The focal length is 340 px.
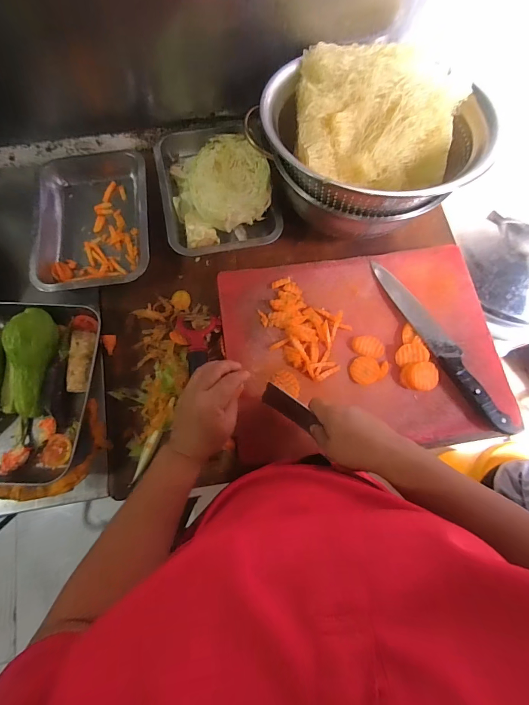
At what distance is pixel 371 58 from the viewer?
0.49m

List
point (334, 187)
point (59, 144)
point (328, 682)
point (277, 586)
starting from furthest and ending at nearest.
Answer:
point (59, 144)
point (334, 187)
point (277, 586)
point (328, 682)

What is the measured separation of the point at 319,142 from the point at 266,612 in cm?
54.0

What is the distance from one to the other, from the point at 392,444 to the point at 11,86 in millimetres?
862

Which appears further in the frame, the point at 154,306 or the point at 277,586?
the point at 154,306

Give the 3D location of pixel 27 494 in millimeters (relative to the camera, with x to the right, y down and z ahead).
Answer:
(-333, 199, 454)

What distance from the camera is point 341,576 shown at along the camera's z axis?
213mm

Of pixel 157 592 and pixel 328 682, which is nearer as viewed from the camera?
pixel 328 682

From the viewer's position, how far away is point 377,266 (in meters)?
0.57

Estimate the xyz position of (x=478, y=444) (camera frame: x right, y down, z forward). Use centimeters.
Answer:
(82.6, 35.5, 137.8)

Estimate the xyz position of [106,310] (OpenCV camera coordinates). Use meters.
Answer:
(-0.260, -0.068, 0.542)

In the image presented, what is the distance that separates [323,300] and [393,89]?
298 millimetres

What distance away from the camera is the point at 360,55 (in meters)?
0.49

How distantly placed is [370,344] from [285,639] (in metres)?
0.41

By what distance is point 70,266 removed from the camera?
556mm

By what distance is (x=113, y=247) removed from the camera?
22.42 inches

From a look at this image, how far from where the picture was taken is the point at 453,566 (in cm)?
20.6

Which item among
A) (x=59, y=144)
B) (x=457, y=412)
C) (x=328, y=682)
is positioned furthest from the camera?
(x=59, y=144)

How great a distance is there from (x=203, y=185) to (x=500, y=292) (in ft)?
2.07

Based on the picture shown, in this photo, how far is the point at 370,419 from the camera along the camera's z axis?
385 mm

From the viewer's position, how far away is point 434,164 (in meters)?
0.52

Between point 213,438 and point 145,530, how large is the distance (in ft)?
0.37

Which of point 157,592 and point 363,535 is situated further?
point 363,535
